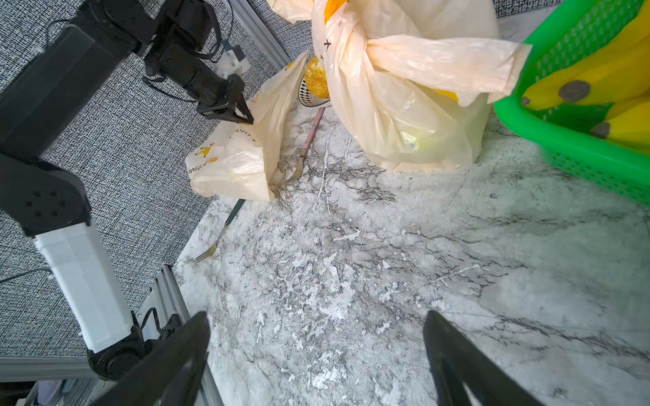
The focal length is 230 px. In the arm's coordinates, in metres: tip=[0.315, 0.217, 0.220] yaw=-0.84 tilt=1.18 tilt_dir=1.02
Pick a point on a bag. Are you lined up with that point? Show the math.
Bag: at (414, 85)
Where the gripper would land if lowered vertically: (434, 355)
Offset right in the image ≈ 0.069 m, ignoring height (the point only appears left of the landing spot because of the viewpoint)
Offset up in the image ≈ 0.179 m
Image right, in the arm's axes = (cos(yaw), sin(yaw)) = (cos(-0.84), sin(-0.84)) = (0.667, -0.745)
Image up, in the arm's axes = (-sin(yaw), cos(yaw)) = (0.745, 0.667)
Move = offset right × image right + offset up × image up = 0.069 × (0.667, -0.745) + 0.179 × (0.745, 0.667) = (0.179, 0.068) m
Goal = tip + move = (0.315, 0.217) + (0.179, 0.068) = (0.494, 0.285) m
Length of the move = √(0.179² + 0.068²) = 0.191 m
Lined up (within 0.02 m)? 0.191 ≥ 0.02, so no
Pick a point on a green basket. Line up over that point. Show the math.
Green basket: at (585, 23)
Where the gripper would land if lowered vertically: (434, 355)
Offset right in the image ≈ 0.215 m
Offset up in the image ≈ 0.229 m
Image right, in the arm's axes = (cos(yaw), sin(yaw)) = (cos(-0.84), sin(-0.84)) = (0.667, -0.745)
Image up, in the arm's axes = (-sin(yaw), cos(yaw)) = (0.745, 0.667)
Move = offset right × image right + offset up × image up = 0.215 × (0.667, -0.745) + 0.229 × (0.745, 0.667) = (0.314, -0.007) m
Goal = tip + move = (0.315, 0.217) + (0.314, -0.007) = (0.629, 0.210) m
Length of the move = √(0.314² + (-0.007)²) = 0.314 m
Lined up before the move (within 0.02 m)? 0.314 ≥ 0.02, so no
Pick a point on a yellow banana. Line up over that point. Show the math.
Yellow banana: at (540, 97)
Where the gripper would land if lowered vertically: (434, 355)
Offset right in the image ≈ 0.151 m
Offset up in the image ≈ 0.159 m
Image right, in the arm's axes = (cos(yaw), sin(yaw)) = (cos(-0.84), sin(-0.84)) = (0.667, -0.745)
Image up, in the arm's axes = (-sin(yaw), cos(yaw)) = (0.745, 0.667)
Move = offset right × image right + offset up × image up = 0.151 × (0.667, -0.745) + 0.159 × (0.745, 0.667) = (0.219, -0.006) m
Goal = tip + move = (0.315, 0.217) + (0.219, -0.006) = (0.534, 0.211) m
Length of the move = √(0.219² + (-0.006)²) = 0.219 m
Lined up before the move (within 0.02 m)? 0.219 ≥ 0.02, so no
